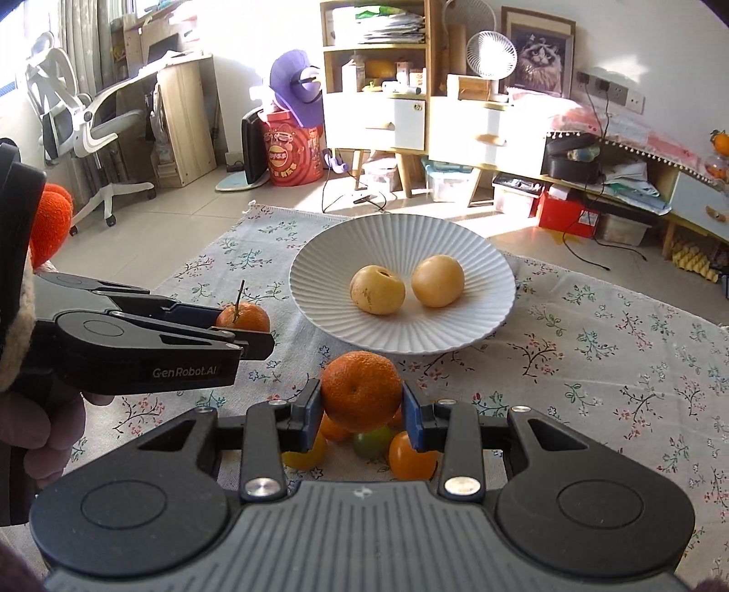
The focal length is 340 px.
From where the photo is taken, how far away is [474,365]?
262 millimetres

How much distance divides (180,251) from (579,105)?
1492 millimetres

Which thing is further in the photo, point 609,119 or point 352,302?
point 609,119

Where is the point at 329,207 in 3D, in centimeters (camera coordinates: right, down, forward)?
(-11.6, -37.3, 120.3)

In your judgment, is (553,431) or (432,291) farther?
(432,291)

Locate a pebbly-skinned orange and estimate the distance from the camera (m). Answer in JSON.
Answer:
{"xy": [360, 390], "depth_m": 0.118}

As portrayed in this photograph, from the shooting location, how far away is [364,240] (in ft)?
1.22

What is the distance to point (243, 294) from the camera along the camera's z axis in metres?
0.34

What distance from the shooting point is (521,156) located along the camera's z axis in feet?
3.13

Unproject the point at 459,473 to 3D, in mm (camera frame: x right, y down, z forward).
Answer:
(20, 33, 60)

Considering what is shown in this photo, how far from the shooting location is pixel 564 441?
70mm

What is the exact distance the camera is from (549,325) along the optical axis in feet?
0.98

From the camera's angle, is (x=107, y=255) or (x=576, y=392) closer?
(x=576, y=392)

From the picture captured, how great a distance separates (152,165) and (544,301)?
2.02 meters

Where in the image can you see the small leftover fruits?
(412,454)

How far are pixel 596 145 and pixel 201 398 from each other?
1.20 m

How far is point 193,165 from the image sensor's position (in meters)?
1.59

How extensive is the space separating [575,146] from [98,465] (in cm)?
120.8

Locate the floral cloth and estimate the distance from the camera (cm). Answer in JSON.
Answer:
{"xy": [615, 364], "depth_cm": 25.5}

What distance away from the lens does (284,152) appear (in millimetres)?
1290
